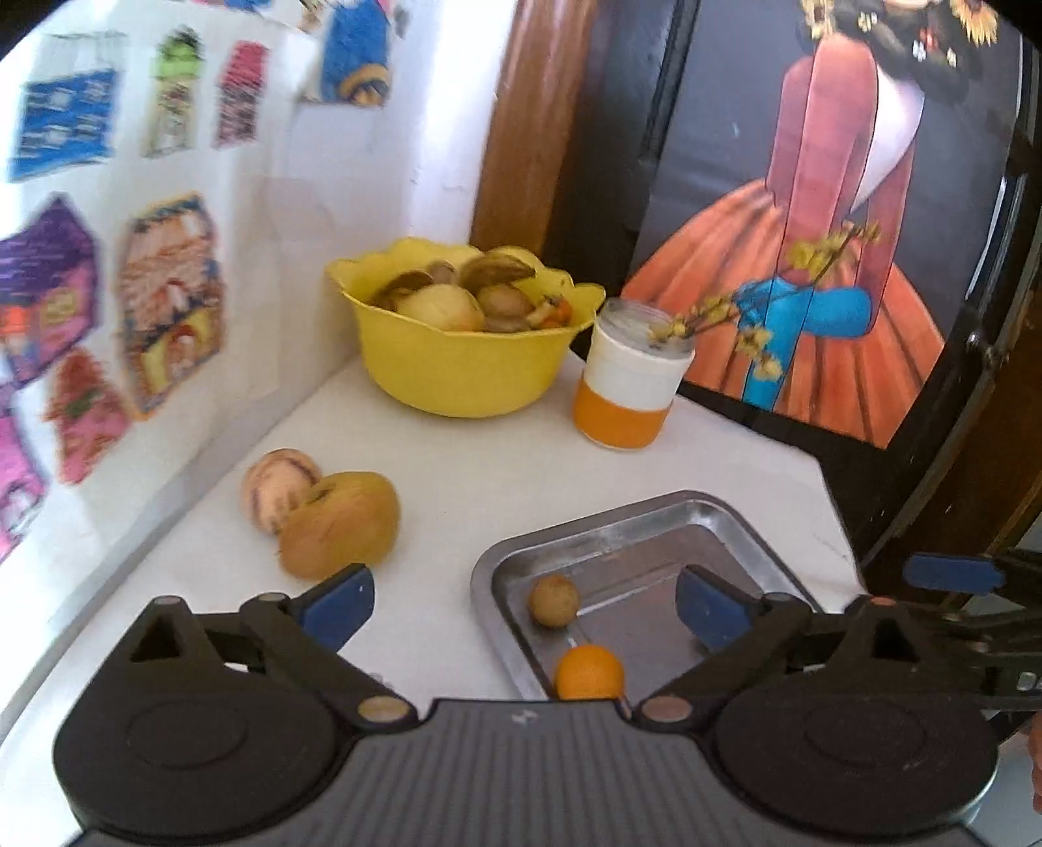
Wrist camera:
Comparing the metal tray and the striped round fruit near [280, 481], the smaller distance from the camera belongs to the striped round fruit.
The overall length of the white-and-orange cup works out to 11.5 centimetres.
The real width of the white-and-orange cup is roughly 7.2 centimetres.
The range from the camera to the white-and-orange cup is 34.2 centimetres.
